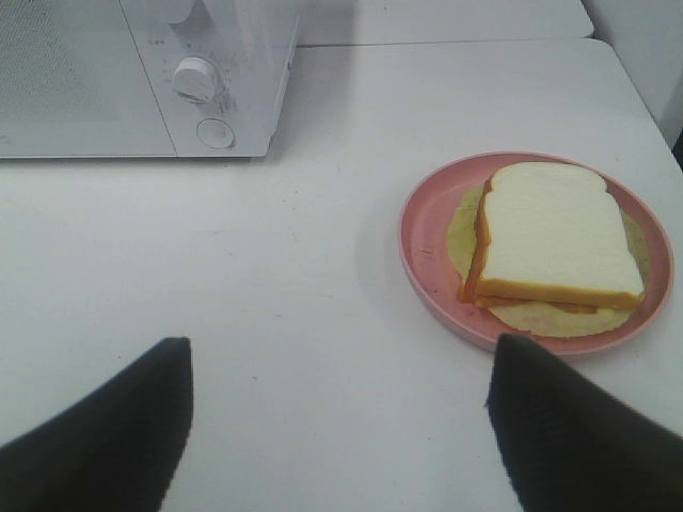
distance from pixel (96, 396) to the sandwich located at (555, 228) (centimeters): 37.9
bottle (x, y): Bottle not found
deeper object, pixel (450, 54) vs pixel (64, 284): pixel (450, 54)
pixel (423, 422) compared to the round pink plate located at (418, 251), nearer: pixel (423, 422)
